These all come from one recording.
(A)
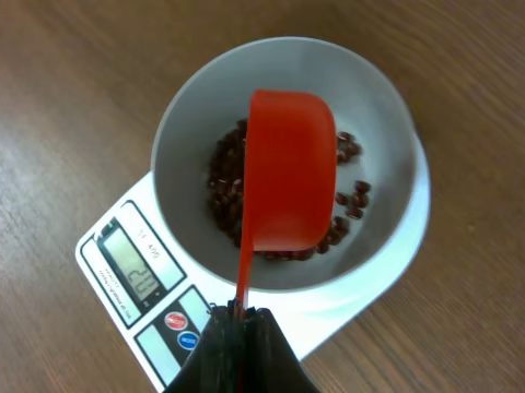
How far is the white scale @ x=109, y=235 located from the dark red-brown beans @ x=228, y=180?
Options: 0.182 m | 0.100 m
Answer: 0.100 m
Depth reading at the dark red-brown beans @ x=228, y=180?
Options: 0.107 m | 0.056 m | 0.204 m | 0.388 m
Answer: 0.204 m
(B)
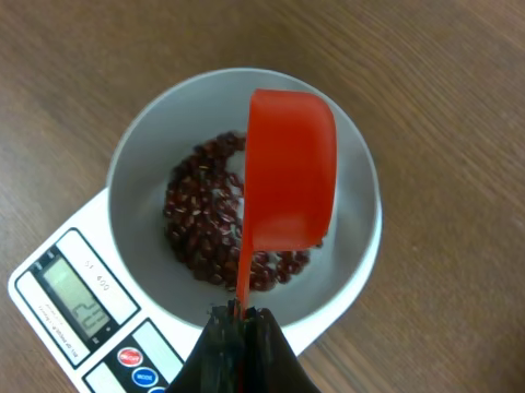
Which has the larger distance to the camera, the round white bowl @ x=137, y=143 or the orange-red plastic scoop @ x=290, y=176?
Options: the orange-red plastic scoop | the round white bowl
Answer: the round white bowl
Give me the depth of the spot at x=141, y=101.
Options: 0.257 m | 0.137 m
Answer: 0.257 m
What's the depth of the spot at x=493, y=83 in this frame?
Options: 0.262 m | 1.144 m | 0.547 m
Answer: 0.262 m
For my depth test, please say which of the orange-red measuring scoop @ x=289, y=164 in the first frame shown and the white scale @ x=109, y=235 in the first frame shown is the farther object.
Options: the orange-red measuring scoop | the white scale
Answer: the white scale
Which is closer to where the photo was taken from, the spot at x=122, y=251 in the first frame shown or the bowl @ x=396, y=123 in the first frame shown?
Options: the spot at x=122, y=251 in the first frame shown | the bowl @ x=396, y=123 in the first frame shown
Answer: the bowl @ x=396, y=123 in the first frame shown
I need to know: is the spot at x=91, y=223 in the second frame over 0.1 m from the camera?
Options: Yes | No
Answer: Yes
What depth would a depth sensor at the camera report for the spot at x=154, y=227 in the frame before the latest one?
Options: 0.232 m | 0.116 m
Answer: 0.232 m
